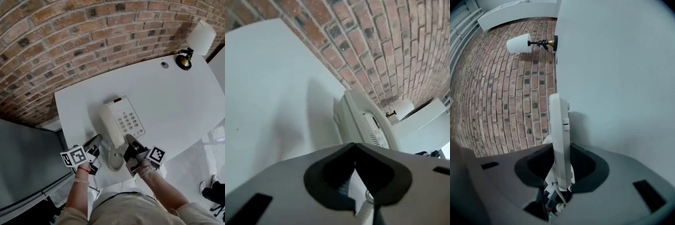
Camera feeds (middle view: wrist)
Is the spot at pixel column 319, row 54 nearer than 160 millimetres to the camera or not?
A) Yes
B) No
B
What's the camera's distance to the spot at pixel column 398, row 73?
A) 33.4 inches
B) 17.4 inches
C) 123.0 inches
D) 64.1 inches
B
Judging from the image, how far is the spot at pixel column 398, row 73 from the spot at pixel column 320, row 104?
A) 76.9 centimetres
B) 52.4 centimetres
B
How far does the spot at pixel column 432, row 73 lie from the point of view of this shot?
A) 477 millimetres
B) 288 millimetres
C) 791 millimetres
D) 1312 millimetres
A
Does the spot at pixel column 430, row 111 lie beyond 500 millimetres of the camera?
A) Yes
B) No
A
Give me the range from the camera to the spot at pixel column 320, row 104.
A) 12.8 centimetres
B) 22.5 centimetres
B
